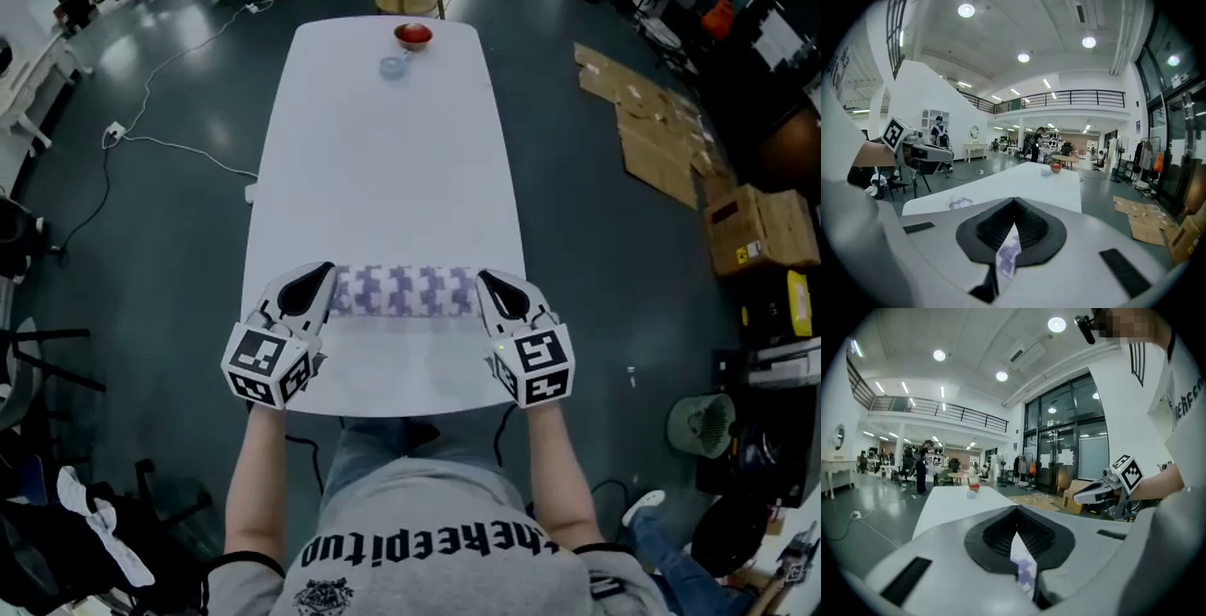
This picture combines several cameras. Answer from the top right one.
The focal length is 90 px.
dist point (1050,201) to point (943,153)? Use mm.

Around 471 mm

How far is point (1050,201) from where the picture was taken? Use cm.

Around 39.6 cm

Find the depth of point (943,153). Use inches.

Around 8.2 in

